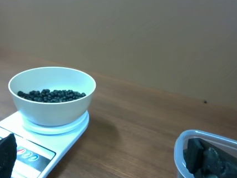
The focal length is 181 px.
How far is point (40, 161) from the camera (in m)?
0.285
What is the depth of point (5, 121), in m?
0.355
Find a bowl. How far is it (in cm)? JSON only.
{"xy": [53, 113], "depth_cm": 30.1}
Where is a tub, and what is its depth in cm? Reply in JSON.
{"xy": [180, 154], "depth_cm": 26.0}
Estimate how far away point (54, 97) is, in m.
0.389
